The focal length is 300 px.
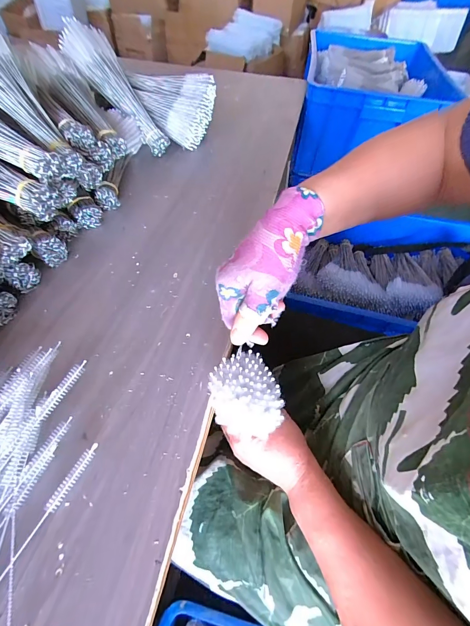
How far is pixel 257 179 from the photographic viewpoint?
22.76 inches

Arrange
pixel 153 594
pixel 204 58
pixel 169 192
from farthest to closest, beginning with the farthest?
pixel 204 58 > pixel 169 192 > pixel 153 594

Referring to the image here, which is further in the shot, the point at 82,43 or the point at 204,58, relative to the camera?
the point at 204,58

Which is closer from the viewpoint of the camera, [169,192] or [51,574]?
[51,574]

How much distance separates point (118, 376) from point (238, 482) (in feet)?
0.574

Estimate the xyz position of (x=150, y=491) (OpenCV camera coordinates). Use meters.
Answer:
(-0.072, 0.152, 0.256)

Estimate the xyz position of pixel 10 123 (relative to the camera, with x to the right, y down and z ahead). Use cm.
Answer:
(-29.0, -24.5, 38.7)

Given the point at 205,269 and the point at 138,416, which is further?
the point at 205,269

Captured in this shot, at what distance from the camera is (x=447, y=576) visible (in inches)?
6.47

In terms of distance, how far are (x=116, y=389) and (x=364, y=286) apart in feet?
2.207

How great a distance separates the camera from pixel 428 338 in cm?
23.5

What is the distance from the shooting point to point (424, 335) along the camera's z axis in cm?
24.3

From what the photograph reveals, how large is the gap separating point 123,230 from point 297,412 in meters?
0.376

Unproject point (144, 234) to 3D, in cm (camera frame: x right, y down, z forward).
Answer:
(-13.9, -12.1, 46.1)

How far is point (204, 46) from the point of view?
1989 mm

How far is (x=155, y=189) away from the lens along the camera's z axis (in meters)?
0.529

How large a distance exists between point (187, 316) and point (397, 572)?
30.2 centimetres

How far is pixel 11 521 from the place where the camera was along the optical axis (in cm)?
23.4

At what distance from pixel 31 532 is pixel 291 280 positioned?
0.286 meters

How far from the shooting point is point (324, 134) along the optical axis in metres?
0.803

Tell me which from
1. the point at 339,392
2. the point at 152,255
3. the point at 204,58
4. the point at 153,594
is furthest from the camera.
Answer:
the point at 204,58

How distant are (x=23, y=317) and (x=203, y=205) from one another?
1.022 feet

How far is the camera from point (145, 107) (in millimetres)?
588
